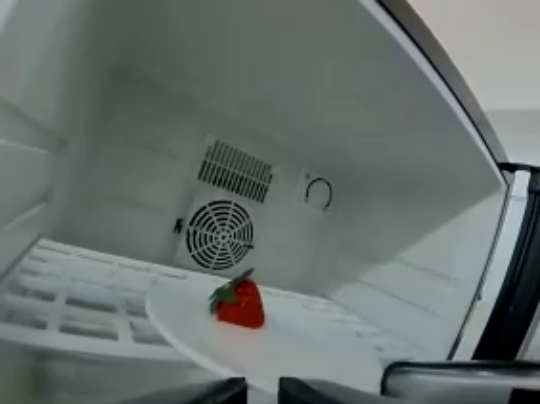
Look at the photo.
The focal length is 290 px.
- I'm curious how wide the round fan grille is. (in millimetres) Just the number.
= 75
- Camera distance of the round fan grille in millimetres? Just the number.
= 313
